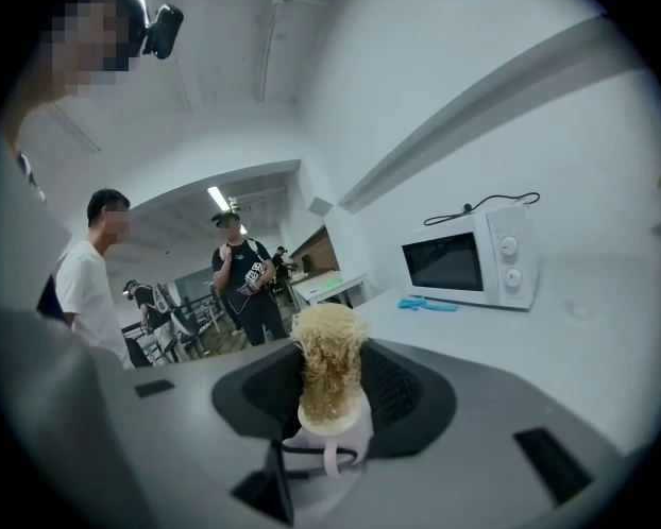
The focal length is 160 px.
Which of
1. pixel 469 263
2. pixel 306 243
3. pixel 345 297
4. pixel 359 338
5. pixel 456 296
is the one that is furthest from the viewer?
pixel 306 243

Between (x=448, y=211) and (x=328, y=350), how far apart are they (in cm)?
98.0

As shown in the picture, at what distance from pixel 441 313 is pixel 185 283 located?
671.6 cm

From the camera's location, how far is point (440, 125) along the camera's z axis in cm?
54.6

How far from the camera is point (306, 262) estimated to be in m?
4.050

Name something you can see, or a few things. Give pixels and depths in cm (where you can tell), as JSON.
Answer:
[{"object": "scrubber", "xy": [331, 361], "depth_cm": 9.7}, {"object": "cup", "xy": [337, 441]}]

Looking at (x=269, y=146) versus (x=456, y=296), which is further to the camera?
(x=269, y=146)

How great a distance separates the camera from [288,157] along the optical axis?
1505mm

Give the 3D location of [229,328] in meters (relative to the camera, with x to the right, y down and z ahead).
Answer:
(-2.495, 1.604, 3.439)

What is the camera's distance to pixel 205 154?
1192mm

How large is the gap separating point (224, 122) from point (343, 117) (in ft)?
4.630

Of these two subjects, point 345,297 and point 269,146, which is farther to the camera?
point 345,297

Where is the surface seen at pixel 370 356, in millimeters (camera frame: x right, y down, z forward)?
(25, 58, 93)

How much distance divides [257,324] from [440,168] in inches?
70.28

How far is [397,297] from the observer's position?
657 mm

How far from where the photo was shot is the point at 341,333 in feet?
0.328

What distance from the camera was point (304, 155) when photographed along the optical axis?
1510 millimetres

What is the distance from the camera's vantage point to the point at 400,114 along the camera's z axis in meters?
0.602
